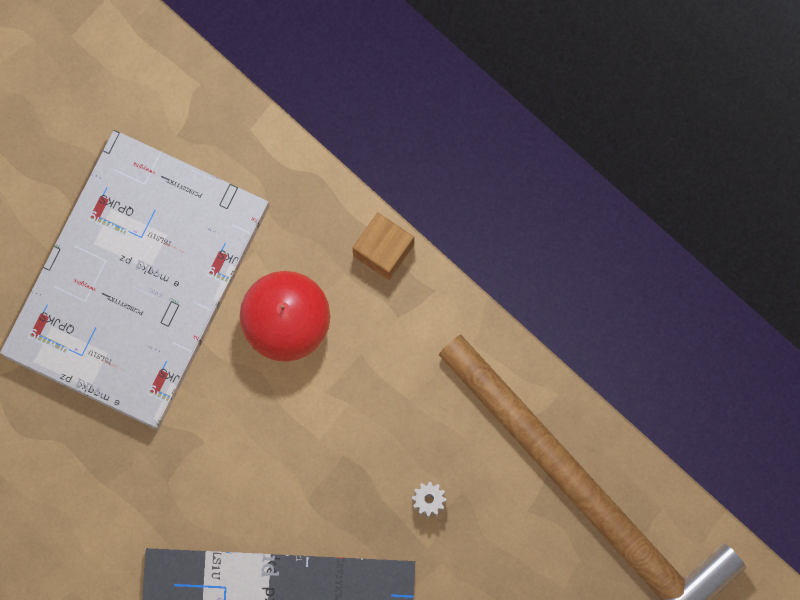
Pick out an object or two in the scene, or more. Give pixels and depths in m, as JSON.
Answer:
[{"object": "book", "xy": [135, 279], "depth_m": 2.129}, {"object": "cube", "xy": [383, 246], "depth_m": 2.116}]

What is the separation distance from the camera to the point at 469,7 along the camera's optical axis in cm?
296.0

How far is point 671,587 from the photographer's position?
207.5cm

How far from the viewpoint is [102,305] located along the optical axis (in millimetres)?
2125

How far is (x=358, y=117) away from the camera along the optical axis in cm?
313.6

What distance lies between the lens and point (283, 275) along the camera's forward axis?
6.866ft

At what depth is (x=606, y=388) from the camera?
10.087 ft

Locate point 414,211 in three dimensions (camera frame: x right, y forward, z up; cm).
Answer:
(1.7, 311.5, 10.5)

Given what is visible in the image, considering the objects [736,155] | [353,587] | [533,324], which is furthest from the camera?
[533,324]

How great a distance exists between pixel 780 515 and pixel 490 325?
1.003 m

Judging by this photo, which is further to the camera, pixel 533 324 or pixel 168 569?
pixel 533 324

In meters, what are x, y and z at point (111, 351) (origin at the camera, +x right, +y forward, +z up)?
(-0.232, 2.118, -0.041)

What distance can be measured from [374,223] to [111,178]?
8.64 inches

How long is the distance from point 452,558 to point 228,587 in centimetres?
18.0

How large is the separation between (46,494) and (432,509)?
312 mm

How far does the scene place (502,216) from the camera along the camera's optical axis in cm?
311.3

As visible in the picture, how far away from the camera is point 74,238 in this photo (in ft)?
7.007

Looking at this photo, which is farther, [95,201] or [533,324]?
[533,324]
